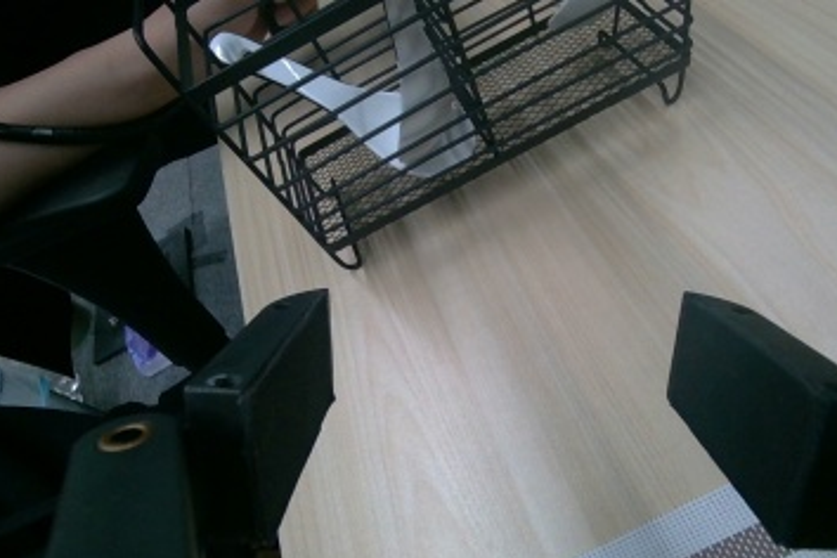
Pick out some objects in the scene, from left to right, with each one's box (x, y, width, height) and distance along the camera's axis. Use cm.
1. black wire basket: [140, 0, 550, 267], 25.0 cm
2. white plastic spoon: [210, 33, 265, 144], 25.0 cm

